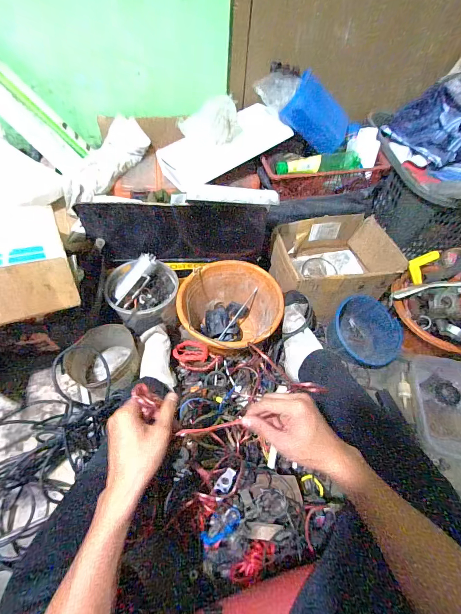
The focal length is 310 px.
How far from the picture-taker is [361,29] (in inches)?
31.55

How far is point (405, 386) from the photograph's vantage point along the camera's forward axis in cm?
81.1

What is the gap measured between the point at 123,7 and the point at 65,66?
7.75 inches

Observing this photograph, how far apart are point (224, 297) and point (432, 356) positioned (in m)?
0.595

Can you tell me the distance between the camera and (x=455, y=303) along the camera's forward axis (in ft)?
2.613

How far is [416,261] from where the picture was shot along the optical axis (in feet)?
2.675

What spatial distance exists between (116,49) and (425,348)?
43.12 inches

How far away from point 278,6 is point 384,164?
461 millimetres

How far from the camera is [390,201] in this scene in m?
0.883

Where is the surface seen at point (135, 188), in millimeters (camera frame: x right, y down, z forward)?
(-254, -318, 835)

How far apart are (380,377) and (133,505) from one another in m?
0.718

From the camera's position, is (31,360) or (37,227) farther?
(31,360)

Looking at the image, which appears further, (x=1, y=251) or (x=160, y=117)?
(x=160, y=117)

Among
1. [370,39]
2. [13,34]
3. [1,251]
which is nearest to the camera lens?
[1,251]

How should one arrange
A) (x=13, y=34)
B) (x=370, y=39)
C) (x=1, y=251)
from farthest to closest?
(x=370, y=39)
(x=13, y=34)
(x=1, y=251)

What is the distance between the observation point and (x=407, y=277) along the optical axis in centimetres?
83.1

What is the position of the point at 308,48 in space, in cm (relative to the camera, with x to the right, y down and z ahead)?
(20.7, -68.4, 82.4)

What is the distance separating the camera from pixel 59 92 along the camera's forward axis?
797mm

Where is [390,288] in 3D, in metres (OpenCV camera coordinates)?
(0.424, -0.050, 0.827)

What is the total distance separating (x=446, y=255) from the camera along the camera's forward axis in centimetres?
91.8

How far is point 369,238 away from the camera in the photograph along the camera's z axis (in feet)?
2.915

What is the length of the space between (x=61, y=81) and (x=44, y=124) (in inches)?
5.27

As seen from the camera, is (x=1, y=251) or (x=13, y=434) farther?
(x=13, y=434)
